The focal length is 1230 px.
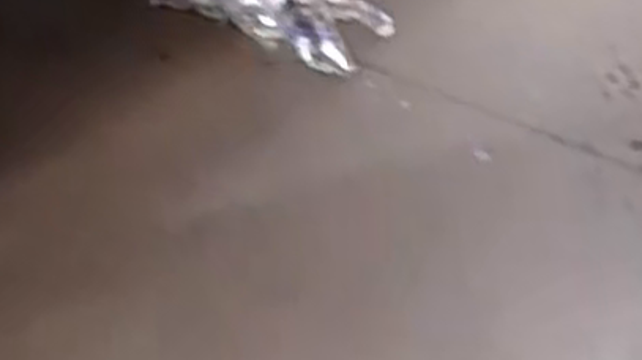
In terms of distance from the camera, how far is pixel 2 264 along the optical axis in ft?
5.589

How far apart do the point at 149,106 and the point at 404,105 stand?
1.193ft

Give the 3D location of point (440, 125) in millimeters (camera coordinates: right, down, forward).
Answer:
(173, -78, 1767)

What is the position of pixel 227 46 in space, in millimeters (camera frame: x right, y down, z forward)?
(-136, -196, 1814)

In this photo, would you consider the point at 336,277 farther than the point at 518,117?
No

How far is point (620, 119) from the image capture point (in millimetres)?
1791

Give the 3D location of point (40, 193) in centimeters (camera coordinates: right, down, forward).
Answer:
(-39.0, 1.9, 173.3)

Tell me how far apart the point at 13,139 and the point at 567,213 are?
80.1 centimetres

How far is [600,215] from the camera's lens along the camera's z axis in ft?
5.290

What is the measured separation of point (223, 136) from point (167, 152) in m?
0.083

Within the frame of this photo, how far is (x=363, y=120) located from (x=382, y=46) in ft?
0.645

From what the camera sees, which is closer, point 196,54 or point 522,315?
point 522,315

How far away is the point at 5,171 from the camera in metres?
1.780

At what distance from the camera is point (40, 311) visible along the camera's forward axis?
1.649m

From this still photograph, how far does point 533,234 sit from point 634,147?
18.7cm

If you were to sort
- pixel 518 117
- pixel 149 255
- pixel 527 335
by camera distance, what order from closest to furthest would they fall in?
pixel 527 335 → pixel 149 255 → pixel 518 117

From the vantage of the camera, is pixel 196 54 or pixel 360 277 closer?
pixel 360 277

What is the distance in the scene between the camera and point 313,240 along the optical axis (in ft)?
5.504

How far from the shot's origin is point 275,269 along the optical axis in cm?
156.9

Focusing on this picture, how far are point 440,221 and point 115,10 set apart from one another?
1.894 feet

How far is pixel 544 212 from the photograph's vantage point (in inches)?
64.73

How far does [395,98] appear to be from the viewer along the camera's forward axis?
178.6cm

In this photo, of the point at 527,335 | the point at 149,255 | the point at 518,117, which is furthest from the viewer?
the point at 518,117
